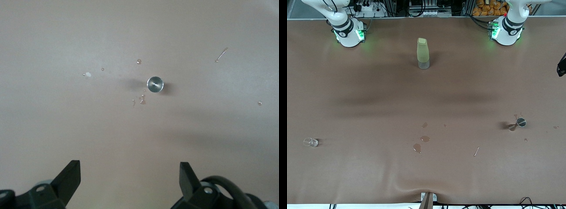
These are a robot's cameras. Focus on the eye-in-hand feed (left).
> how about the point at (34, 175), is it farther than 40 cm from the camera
yes
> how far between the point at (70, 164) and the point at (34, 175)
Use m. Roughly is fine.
about 0.70 m
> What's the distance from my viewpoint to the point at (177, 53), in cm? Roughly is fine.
about 59 cm
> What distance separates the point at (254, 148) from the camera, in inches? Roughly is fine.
about 25 in
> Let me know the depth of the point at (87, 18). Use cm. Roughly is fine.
about 59 cm
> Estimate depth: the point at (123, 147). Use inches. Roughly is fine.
about 26 in
